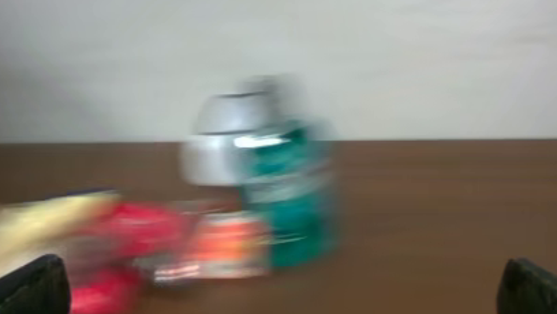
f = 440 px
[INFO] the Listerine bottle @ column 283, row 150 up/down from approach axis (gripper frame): 111 millimetres down
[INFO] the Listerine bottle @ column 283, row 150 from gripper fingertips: 282 millimetres
